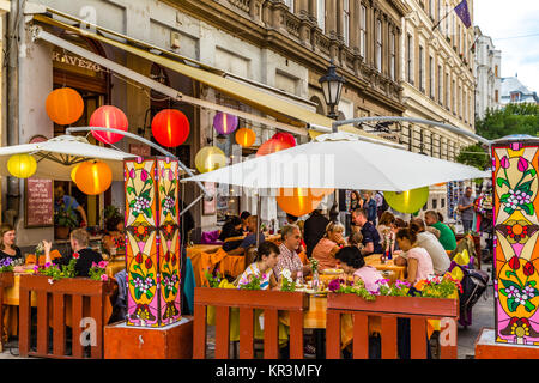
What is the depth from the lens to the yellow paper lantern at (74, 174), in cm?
838.3
